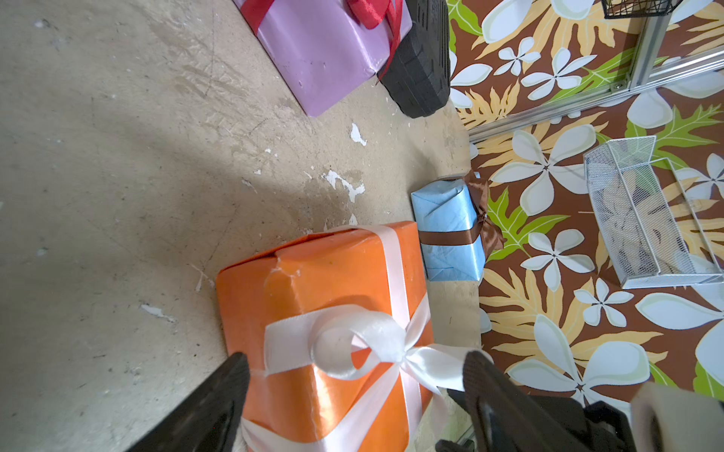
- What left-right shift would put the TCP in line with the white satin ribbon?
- 0.7 inches to the left
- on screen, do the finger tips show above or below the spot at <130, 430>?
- above
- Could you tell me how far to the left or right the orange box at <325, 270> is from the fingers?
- 0.7 inches to the left
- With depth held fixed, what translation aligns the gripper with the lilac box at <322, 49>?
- 1.1 inches to the left, 4.4 inches up
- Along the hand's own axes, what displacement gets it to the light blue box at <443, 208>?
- 4.6 inches to the right, 2.2 inches down, 10.4 inches forward
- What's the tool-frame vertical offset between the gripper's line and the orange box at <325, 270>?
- 0.6 inches up
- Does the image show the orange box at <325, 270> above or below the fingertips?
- above
